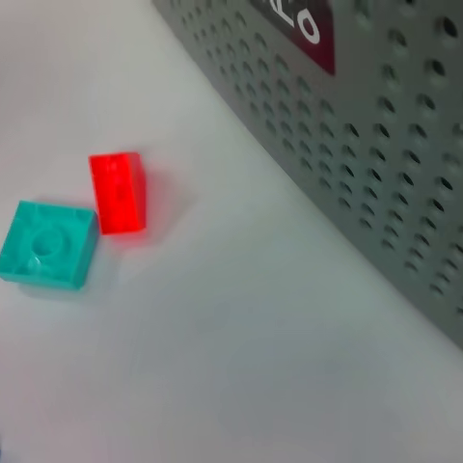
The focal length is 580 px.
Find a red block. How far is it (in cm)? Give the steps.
Position in the image: (117, 174)
Edges: (114, 154), (126, 233)
Size in the image = sqrt((126 - 114)**2 + (233 - 154)**2) = 80 px
Actual size ~ 3.1 cm
Distance = focal length * actual size / size in the image = 580 * 3.1 / 80 = 22.5 cm
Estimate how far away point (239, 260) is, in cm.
23.0
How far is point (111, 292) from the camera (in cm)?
22.9
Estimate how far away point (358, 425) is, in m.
0.201
